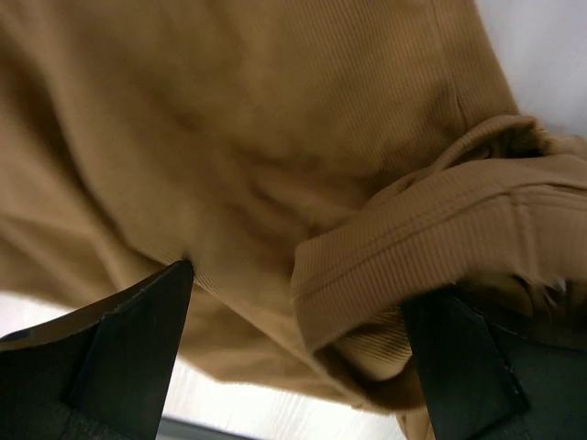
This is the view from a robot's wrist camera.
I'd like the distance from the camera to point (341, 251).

Roughly 12.3 cm

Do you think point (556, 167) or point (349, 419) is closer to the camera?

Point (556, 167)

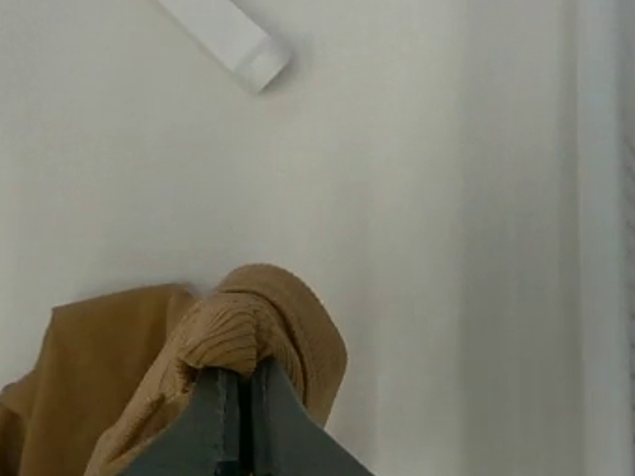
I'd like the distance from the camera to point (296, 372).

Roughly 14.0 cm

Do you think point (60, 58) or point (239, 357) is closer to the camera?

Point (239, 357)

